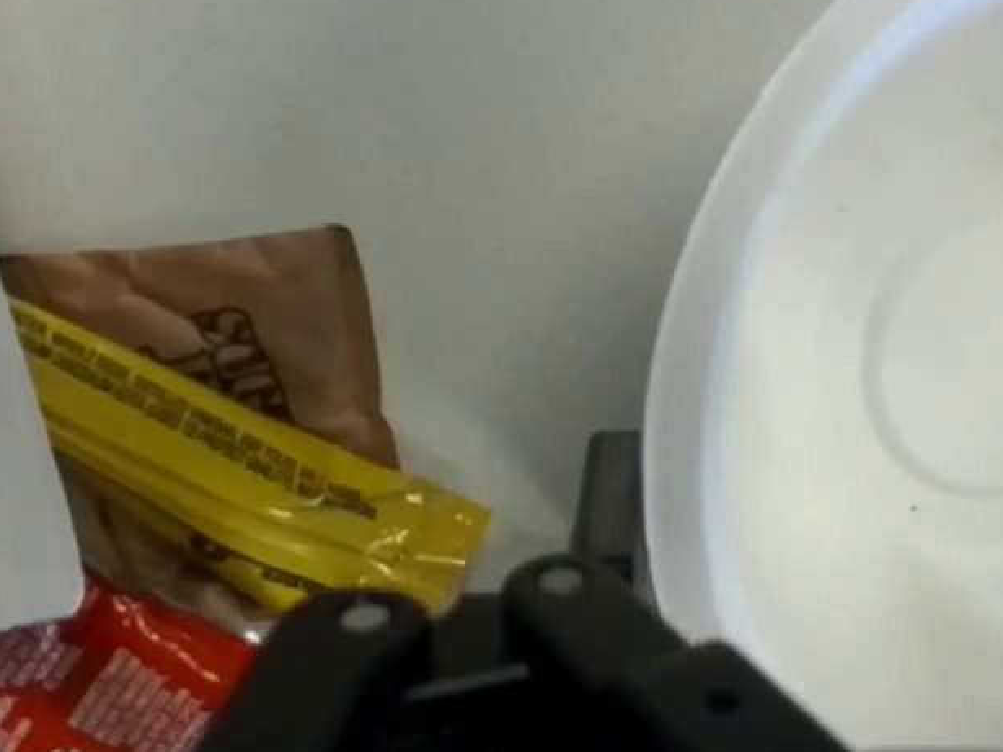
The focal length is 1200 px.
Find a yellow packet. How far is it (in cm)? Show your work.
Position in the image: (300, 519)
Endpoints: (189, 546), (248, 412)
Size in pixels = √((248 - 189)² + (546 - 412)²) = 146 px
Physical size ≈ 2.0 cm
Distance from the camera = focal length × physical size / size in pixels = 1200 × 2.0 / 146 = 16.4 cm
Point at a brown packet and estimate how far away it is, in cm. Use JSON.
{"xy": [242, 310], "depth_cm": 16.4}
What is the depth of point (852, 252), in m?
0.20
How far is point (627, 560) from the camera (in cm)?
12.8
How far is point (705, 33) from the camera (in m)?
0.19
